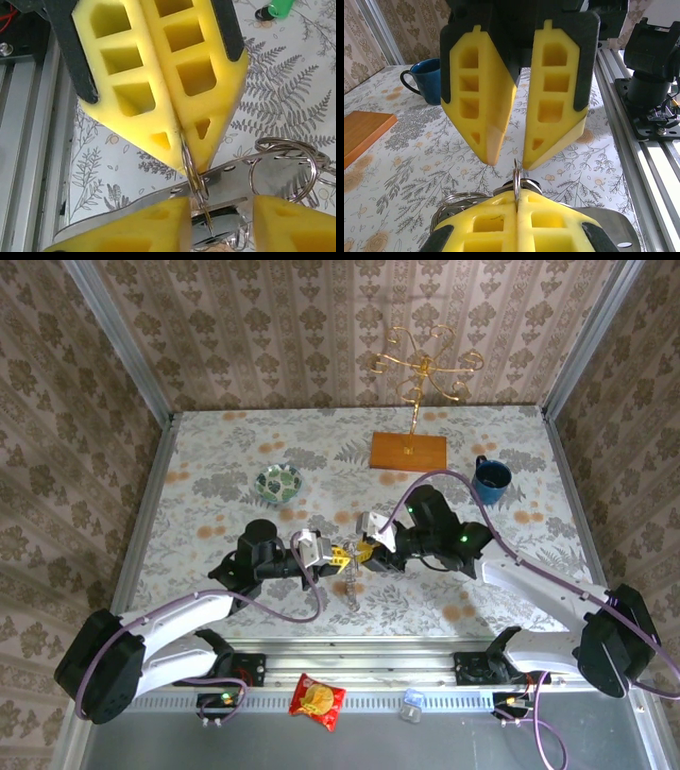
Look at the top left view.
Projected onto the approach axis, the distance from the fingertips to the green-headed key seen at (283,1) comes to 299 millimetres.
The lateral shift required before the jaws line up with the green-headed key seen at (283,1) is 72 millimetres right.
